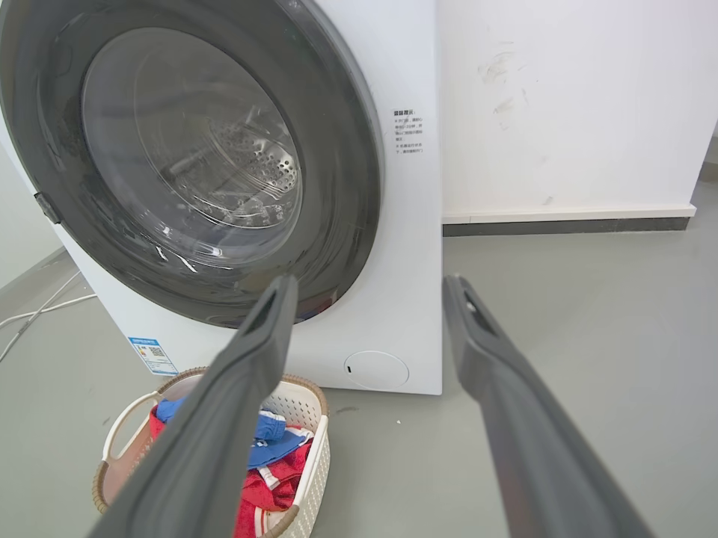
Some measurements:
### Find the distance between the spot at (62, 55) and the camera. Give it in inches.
Approximately 15.6 in.

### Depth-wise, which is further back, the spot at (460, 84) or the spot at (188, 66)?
The farther one is the spot at (460, 84).

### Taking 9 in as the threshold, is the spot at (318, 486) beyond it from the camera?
yes

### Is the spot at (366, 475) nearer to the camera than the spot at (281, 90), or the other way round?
The spot at (281, 90).

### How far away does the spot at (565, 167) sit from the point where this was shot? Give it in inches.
Estimated at 37.4 in.

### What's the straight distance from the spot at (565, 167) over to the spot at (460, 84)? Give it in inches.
Roughly 13.9 in in a straight line.

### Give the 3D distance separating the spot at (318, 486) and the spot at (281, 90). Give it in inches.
I'd say 19.6 in.

